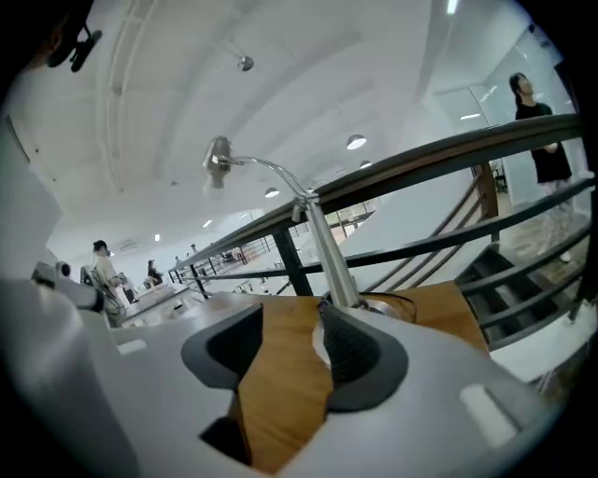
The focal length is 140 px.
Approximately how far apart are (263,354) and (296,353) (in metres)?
0.070

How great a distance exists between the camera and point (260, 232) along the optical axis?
1.808 feet

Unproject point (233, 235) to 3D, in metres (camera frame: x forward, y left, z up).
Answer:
(0.657, 0.322, 0.003)

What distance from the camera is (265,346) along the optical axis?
0.784 feet

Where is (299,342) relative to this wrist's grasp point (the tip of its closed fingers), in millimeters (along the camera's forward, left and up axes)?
(123, -8, -146)

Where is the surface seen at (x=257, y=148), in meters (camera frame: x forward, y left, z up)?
(3.714, 1.223, 2.589)

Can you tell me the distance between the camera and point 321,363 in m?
0.168

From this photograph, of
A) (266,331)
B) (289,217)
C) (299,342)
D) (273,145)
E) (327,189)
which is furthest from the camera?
(273,145)

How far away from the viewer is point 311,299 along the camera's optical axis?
373 mm

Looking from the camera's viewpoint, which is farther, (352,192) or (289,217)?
(289,217)

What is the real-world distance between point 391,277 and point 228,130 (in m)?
4.300

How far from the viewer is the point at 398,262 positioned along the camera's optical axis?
1.652m

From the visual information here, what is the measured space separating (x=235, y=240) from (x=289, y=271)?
1.021 feet

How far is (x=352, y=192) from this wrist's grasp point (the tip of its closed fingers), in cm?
32.1

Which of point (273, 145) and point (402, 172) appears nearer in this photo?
point (402, 172)

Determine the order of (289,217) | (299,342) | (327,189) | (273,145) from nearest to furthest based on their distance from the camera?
(299,342)
(327,189)
(289,217)
(273,145)

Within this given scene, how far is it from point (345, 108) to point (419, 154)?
170.07 inches

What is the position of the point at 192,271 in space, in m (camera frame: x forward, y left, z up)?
(1.272, 1.132, -0.372)

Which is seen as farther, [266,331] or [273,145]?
[273,145]

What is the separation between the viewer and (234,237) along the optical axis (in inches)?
25.33

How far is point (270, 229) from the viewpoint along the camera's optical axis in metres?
0.516

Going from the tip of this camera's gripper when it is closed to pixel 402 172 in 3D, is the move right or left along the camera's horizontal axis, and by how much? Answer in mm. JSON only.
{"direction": "right", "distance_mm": 243}

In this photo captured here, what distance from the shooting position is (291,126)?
326.5cm

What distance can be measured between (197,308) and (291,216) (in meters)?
0.635

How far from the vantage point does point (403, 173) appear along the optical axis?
268mm

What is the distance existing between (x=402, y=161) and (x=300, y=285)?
0.509 metres

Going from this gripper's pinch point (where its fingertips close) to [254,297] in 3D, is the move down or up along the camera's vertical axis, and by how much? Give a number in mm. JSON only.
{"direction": "down", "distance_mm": 186}
